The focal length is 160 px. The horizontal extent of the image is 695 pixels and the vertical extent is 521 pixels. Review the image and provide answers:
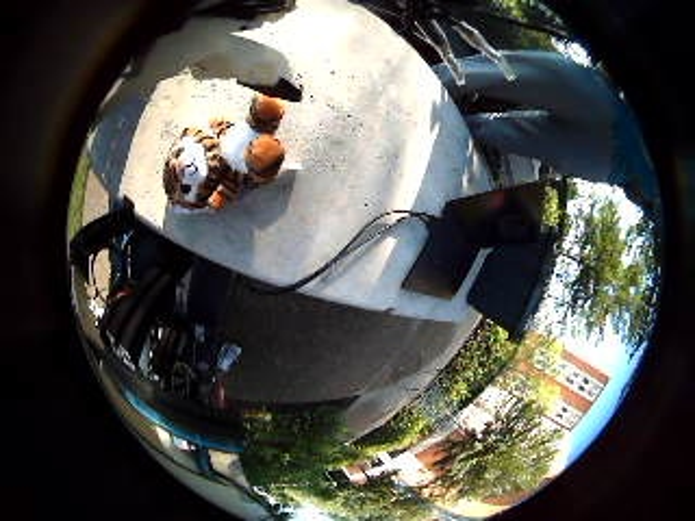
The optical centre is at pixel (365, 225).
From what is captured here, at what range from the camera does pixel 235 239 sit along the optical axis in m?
0.20

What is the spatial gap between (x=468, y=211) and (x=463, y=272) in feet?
0.91

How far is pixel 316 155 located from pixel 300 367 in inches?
54.38

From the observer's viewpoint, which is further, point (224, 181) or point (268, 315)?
point (268, 315)

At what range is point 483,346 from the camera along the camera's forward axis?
104.14 inches

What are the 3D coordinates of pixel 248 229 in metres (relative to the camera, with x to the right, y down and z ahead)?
(-0.161, -0.015, 0.205)

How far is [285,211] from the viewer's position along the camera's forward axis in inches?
8.77

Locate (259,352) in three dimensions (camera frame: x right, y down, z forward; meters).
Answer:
(-0.652, 0.726, 0.798)

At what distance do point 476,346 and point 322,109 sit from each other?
4524 mm

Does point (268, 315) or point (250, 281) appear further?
point (268, 315)

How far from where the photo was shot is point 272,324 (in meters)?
0.80

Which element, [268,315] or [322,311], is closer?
[268,315]

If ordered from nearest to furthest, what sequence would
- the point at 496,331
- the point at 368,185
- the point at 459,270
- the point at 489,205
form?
the point at 368,185 → the point at 489,205 → the point at 459,270 → the point at 496,331

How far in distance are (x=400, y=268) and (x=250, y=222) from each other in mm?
317

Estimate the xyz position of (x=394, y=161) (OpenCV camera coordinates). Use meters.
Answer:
(0.060, -0.143, 0.280)

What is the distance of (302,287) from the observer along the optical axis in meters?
0.28

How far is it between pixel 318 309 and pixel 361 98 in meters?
0.99

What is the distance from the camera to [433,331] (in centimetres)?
180.2

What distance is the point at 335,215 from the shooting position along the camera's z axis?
0.855 feet

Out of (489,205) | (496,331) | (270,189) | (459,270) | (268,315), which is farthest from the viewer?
(496,331)

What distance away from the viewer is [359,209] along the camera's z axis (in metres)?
0.28

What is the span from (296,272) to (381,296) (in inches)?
8.36

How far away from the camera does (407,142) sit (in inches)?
11.06
